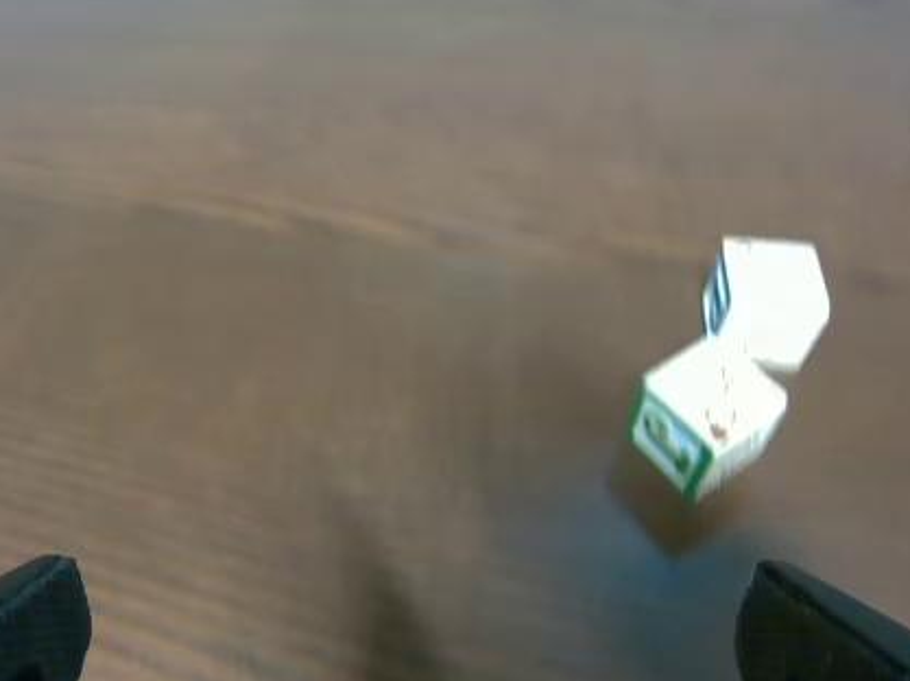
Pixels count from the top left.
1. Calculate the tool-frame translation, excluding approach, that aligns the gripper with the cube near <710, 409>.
Right by 8.7 cm / down by 3.2 cm.
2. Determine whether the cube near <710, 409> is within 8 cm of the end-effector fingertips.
Nope.
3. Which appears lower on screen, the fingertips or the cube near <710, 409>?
The fingertips.
